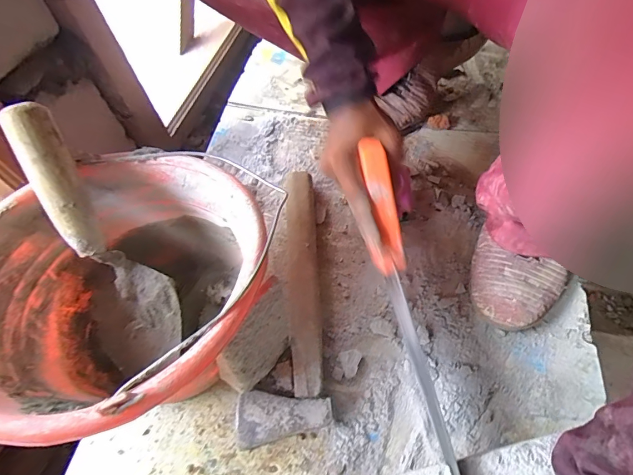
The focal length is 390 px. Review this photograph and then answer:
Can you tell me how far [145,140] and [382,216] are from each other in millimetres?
439

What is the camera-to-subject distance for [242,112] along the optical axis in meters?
0.625

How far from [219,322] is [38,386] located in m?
0.181

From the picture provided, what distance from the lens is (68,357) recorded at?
0.403 meters

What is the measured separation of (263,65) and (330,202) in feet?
1.062

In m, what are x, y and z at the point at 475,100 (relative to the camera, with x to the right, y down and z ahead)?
(0.265, -0.228, 0.619)

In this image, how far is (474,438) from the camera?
0.364m

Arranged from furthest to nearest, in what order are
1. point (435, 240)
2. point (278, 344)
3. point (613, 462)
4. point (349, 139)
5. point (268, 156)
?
point (268, 156)
point (435, 240)
point (278, 344)
point (349, 139)
point (613, 462)

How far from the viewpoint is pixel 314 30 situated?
0.356 meters

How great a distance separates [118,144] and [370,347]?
1.513ft

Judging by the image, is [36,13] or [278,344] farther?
[36,13]

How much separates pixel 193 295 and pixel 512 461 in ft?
1.166

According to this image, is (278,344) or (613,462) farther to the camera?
(278,344)

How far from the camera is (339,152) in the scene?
0.360m

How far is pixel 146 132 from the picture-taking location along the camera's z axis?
62.2 centimetres

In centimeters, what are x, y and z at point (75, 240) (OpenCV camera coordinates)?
(-20.5, 0.3, 35.8)

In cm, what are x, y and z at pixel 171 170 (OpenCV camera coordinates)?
(-13.5, -6.3, 38.3)

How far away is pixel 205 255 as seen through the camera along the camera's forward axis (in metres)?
0.465

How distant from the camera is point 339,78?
35.9 cm

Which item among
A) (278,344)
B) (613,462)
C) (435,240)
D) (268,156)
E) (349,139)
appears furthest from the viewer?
(268,156)

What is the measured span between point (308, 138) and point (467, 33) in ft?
0.880

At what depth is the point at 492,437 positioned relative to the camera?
36.3 cm
